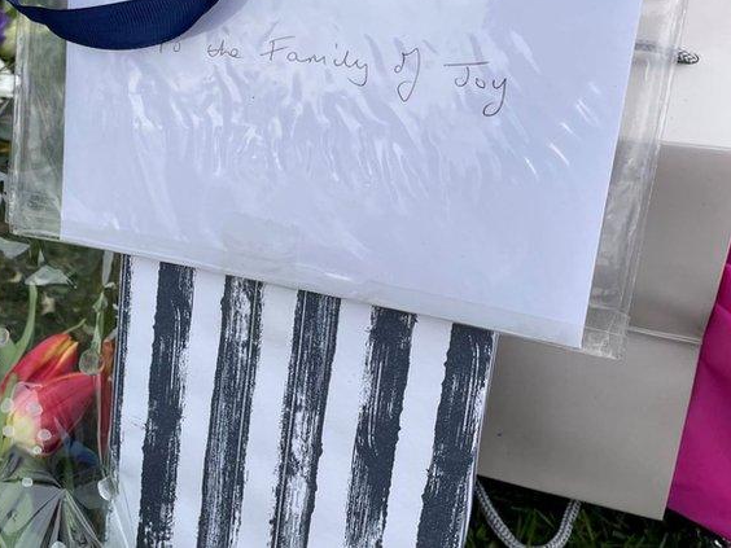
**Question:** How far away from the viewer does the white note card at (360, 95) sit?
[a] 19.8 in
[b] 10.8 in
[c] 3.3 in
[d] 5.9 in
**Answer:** a

